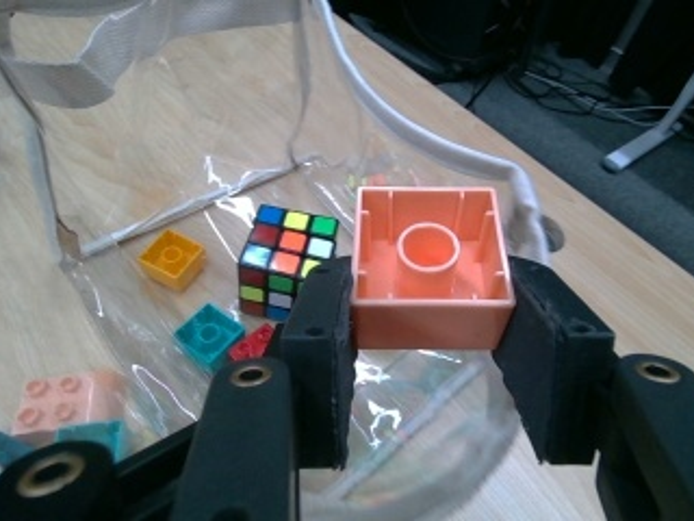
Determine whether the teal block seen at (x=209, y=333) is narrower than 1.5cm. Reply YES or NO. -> NO
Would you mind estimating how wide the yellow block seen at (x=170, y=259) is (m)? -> Best guess: 0.038m.
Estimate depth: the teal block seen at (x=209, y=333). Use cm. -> Approximately 29.8cm.
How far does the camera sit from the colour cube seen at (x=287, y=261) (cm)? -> Roughly 29.4cm.
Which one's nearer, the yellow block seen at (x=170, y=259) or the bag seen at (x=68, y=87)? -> The bag, it seems.
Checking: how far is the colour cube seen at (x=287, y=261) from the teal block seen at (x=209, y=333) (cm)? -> Just about 6.8cm.
